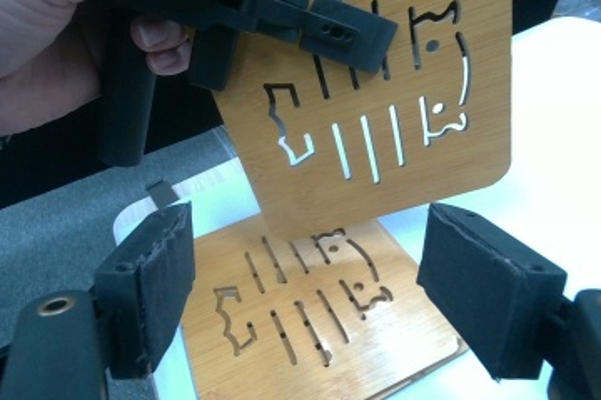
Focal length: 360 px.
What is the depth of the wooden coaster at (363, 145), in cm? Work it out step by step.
Actual size ≈ 13.7 cm
Edges: (236, 145), (509, 68)
Size in the image = √((509 − 236)² + (145 − 68)²) = 284 px
Distance = focal length × actual size / size in the image = 360 × 13.7 / 284 = 17.4 cm
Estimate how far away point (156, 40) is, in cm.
14.9
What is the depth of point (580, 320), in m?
0.059
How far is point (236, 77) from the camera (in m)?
0.172
